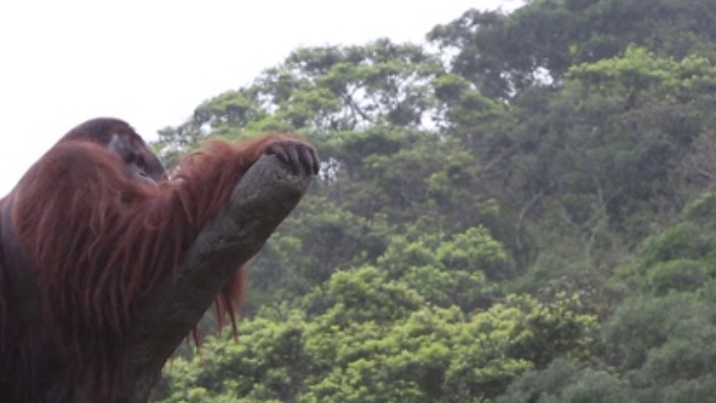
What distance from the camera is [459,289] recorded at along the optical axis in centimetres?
4820

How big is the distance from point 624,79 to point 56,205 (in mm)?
58493

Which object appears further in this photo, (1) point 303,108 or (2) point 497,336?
(1) point 303,108

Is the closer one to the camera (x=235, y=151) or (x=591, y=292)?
(x=235, y=151)

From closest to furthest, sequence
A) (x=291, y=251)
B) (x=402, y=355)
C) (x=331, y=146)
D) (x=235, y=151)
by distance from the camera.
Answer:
(x=235, y=151), (x=402, y=355), (x=291, y=251), (x=331, y=146)

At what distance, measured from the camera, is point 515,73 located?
250 ft

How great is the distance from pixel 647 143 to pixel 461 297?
12.8 metres

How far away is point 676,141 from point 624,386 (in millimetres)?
27187

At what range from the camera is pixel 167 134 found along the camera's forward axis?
72.0 meters

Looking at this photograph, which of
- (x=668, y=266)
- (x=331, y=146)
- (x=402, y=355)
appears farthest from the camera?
(x=331, y=146)

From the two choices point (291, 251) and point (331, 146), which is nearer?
point (291, 251)

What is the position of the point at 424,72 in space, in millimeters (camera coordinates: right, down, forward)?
(1406, -2721, 73152)

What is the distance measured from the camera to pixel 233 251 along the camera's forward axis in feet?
19.3

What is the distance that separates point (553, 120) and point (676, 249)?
18.9m

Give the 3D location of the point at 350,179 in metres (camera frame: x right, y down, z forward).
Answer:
(-0.14, -0.39, 62.08)

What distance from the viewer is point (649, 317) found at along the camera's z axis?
35.1m

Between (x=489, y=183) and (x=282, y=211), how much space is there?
56.3 m

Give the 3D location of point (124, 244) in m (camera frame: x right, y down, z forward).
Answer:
(-0.41, 0.07, 6.06)

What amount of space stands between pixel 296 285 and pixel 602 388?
1805 centimetres

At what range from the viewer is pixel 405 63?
73909mm

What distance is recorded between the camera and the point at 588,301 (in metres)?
42.9

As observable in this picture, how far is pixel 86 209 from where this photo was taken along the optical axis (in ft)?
20.3

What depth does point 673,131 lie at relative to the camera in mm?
60840
